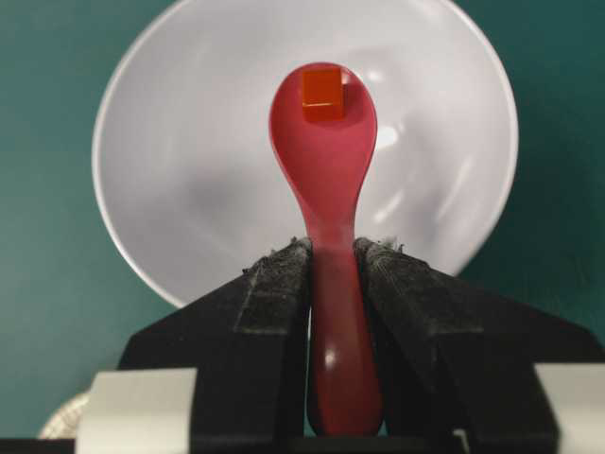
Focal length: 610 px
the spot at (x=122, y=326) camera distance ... 27.5 cm
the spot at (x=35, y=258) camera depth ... 29.0 cm
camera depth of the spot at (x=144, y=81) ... 24.6 cm
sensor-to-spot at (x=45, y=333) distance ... 27.7 cm
